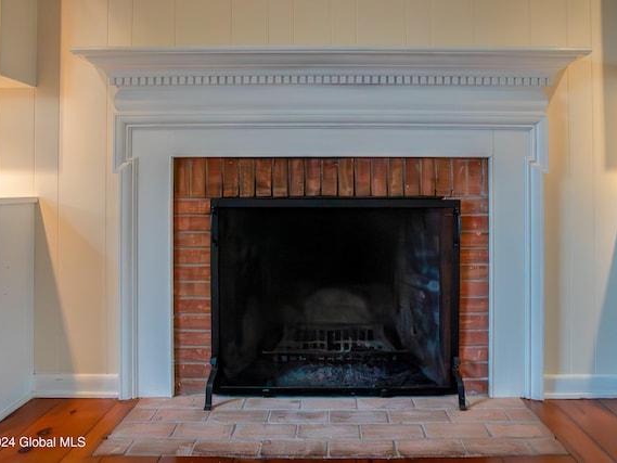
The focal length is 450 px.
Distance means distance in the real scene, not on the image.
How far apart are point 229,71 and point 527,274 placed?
138 cm

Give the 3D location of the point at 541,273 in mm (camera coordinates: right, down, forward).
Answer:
(906, 164, 1733)

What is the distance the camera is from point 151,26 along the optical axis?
180 centimetres

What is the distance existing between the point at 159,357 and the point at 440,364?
110 centimetres

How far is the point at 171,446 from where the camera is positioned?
1453 mm

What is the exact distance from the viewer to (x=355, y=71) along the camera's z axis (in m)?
1.69

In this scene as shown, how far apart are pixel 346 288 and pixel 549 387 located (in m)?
0.90

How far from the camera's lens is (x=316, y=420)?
1.59 metres

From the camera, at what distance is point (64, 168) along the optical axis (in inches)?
72.5

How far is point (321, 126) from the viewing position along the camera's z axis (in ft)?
5.73

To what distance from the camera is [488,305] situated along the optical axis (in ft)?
5.80

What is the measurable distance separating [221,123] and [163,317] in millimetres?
787

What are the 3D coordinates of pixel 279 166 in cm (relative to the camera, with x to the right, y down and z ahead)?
(-11, -25, 178)

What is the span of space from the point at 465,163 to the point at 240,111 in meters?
0.90

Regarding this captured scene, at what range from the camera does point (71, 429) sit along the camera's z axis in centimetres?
158

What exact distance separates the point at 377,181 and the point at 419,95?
36 centimetres

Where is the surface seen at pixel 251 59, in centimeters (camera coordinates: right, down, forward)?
(-21, -62, 164)

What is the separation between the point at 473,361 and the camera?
178 cm
